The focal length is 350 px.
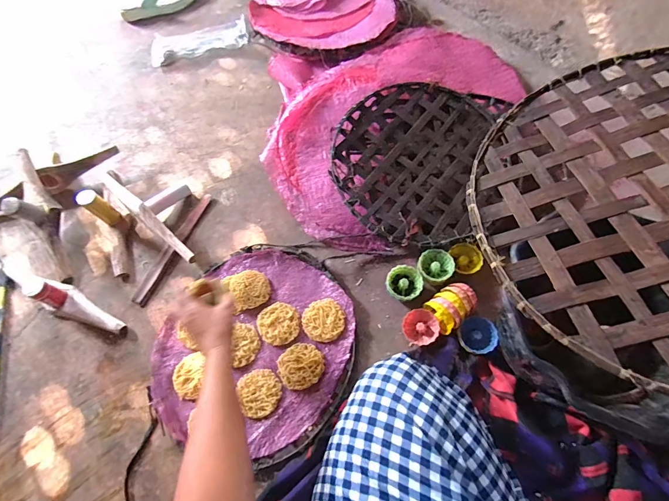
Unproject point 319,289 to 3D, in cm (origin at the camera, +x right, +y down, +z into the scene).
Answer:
(-2.9, 7.6, 66.8)

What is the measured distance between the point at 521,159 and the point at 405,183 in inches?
12.59

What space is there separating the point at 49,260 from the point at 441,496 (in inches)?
32.28

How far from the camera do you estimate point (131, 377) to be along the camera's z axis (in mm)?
624

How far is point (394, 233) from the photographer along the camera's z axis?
650mm

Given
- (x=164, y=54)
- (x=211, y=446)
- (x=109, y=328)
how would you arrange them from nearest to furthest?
(x=211, y=446)
(x=109, y=328)
(x=164, y=54)

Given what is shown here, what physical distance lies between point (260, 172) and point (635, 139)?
65.1 centimetres

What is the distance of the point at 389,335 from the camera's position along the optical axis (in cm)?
63.0

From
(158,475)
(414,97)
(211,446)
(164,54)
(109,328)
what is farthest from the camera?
(164,54)

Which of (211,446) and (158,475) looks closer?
(211,446)

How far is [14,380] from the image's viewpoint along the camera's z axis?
62.9 cm

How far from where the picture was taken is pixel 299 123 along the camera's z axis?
0.773m

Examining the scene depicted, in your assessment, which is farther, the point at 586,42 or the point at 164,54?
the point at 164,54

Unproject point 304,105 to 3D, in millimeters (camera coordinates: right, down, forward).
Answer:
(-67, -325, 784)

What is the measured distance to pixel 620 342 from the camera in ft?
0.898

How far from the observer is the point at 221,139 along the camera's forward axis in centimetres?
84.0

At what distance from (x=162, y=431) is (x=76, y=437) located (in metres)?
0.148

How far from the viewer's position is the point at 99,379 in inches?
24.69

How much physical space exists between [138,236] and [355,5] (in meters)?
0.812

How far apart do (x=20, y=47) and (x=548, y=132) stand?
4.578 feet

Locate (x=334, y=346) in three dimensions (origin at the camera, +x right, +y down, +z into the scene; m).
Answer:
(0.000, 0.171, 0.621)

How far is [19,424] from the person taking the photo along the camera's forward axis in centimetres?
60.1

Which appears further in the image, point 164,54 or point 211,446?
point 164,54
